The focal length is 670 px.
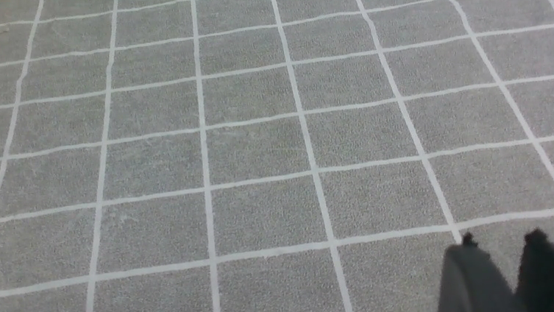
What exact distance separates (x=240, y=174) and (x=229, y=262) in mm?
47

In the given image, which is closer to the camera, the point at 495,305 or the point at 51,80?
the point at 495,305

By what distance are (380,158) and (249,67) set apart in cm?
9.3

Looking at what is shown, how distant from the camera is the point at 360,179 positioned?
0.954 feet

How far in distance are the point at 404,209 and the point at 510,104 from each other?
81 mm

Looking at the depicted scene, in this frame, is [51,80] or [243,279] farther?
[51,80]

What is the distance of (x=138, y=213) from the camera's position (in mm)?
287

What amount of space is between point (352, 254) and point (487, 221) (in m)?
0.06

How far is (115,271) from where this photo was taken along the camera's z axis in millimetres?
267

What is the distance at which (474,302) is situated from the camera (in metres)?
0.09

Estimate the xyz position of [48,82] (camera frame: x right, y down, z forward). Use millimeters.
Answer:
(-124, -40, 355)

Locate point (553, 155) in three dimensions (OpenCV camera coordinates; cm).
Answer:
(11.6, 0.0, 29.1)

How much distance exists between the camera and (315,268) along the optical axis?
0.26 m

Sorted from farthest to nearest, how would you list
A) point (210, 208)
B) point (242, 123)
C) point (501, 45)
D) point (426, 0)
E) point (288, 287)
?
point (426, 0), point (501, 45), point (242, 123), point (210, 208), point (288, 287)

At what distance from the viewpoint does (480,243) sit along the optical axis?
0.26m

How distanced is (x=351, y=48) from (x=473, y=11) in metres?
0.07

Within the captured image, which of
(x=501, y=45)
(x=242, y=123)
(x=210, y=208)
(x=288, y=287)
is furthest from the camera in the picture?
(x=501, y=45)

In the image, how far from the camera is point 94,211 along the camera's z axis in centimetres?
29.0

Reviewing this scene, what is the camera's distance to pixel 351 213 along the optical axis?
278mm

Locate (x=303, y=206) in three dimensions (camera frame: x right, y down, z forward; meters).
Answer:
(0.011, 0.021, 0.283)

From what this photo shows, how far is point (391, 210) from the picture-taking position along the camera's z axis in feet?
0.91

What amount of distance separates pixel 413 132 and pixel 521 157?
0.05 meters

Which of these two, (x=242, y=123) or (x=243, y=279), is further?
(x=242, y=123)
